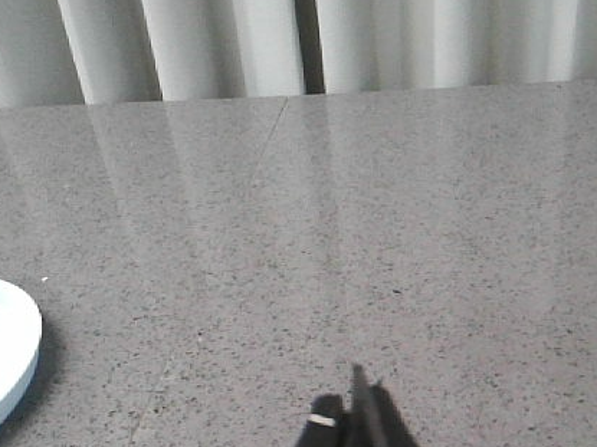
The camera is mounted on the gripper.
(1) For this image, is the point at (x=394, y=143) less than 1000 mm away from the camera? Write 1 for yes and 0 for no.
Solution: 1
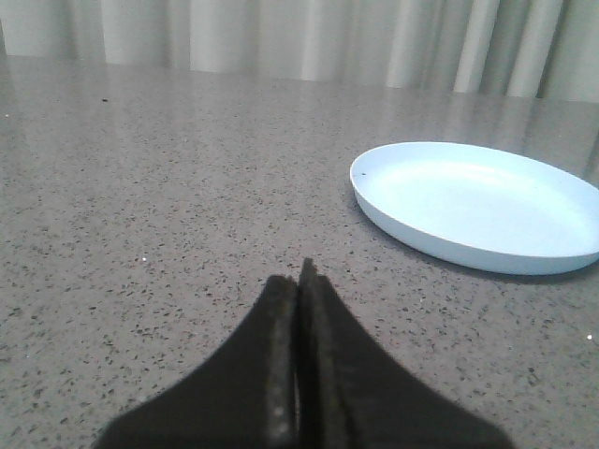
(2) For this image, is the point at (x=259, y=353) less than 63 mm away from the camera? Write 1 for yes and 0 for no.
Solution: 0
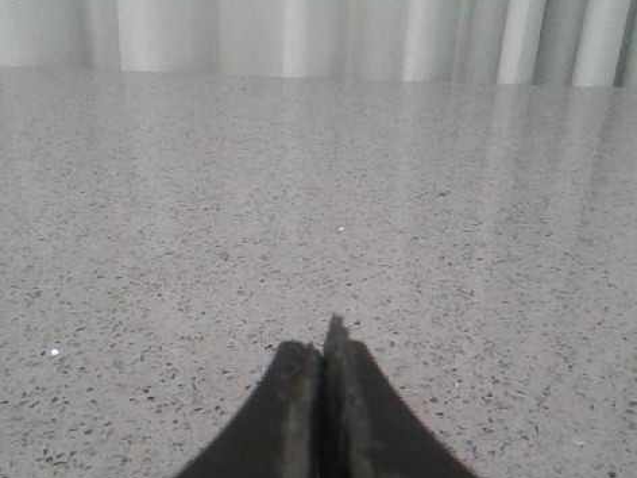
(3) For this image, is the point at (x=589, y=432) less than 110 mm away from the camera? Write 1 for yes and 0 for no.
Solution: 0
